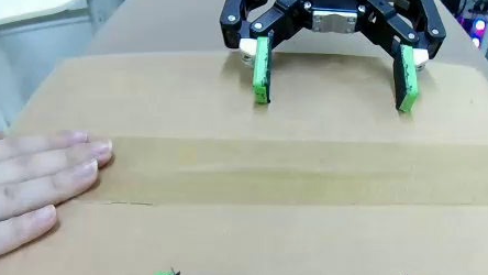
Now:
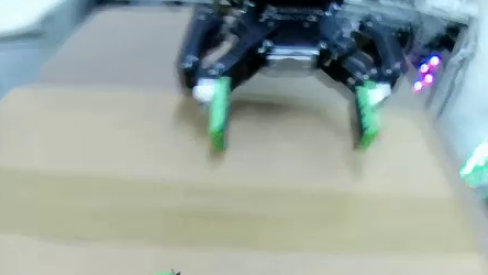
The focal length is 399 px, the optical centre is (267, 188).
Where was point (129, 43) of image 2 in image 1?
[175, 10]
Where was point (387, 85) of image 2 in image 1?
moved
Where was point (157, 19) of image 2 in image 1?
out of view
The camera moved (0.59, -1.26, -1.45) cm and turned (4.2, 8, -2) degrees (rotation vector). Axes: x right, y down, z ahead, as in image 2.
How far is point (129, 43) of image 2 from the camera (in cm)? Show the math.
Same point in image 1: (175, 10)
Lens distortion: too large to triangulate
Estimated depth ≈ 60.2 cm
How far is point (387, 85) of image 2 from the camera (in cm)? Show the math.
Same point in image 1: it moved, so can't triangulate
Estimated depth ≈ 27.3 cm
